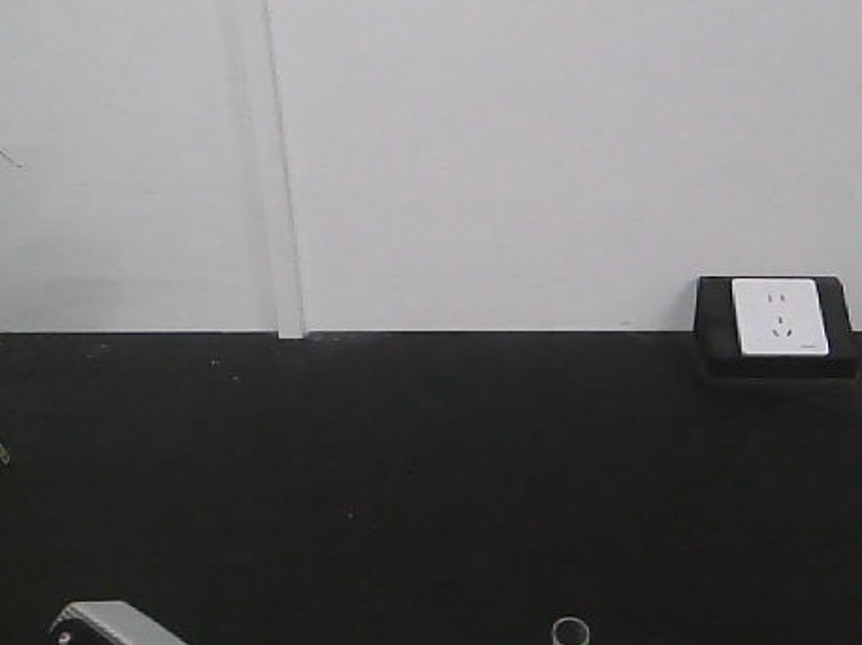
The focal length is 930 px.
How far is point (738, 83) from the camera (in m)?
0.89
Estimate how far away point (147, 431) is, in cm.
85.7
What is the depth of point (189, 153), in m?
0.93
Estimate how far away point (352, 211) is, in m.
0.95
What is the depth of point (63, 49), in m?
0.88
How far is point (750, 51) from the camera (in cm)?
87.6
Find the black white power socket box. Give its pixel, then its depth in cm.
(746, 328), 92.5 cm
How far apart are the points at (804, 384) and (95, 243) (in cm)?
74.6
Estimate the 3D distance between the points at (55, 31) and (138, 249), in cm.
23.2
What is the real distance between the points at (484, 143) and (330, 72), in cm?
16.4
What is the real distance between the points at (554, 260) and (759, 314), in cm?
21.6
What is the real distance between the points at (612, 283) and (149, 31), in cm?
52.1
